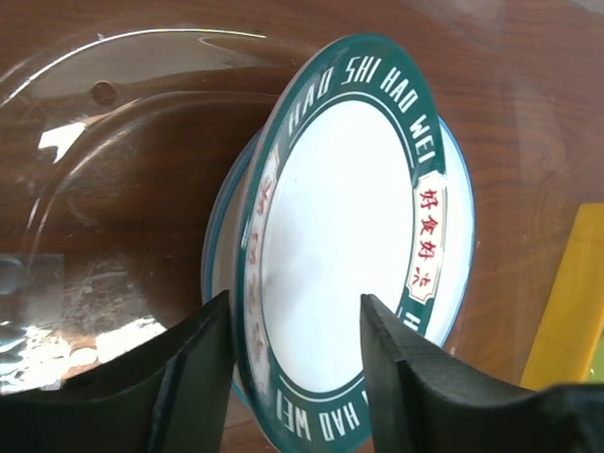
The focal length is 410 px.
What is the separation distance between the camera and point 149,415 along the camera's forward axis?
0.068 meters

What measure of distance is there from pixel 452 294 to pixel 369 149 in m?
0.129

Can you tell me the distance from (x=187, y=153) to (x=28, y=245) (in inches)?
3.00

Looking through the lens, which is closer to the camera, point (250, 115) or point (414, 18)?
point (250, 115)

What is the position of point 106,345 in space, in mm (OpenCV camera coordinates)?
(-90, 55, 191)

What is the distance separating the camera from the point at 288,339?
8.02 inches

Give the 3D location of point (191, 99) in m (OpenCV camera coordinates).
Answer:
(-0.052, -0.060, 0.197)

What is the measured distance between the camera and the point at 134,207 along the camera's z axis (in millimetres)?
190

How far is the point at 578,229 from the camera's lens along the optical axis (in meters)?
0.464

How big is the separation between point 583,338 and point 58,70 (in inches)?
19.44

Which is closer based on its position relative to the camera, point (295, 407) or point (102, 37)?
point (102, 37)

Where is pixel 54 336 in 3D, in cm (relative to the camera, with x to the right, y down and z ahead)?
(-10.6, 4.7, 17.9)

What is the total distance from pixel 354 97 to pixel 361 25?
0.081 meters

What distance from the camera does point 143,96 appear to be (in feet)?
0.604

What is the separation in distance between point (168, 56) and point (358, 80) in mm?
86

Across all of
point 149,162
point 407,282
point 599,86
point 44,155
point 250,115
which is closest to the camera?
point 44,155

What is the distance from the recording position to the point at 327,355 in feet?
0.731

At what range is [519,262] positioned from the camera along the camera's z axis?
16.14 inches

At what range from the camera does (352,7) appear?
242 millimetres

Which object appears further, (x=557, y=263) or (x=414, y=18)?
(x=557, y=263)

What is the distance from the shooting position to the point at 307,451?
0.184 meters

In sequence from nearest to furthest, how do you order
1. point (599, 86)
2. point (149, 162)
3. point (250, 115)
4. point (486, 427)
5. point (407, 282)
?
1. point (486, 427)
2. point (149, 162)
3. point (250, 115)
4. point (407, 282)
5. point (599, 86)

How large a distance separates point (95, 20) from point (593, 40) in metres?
0.500
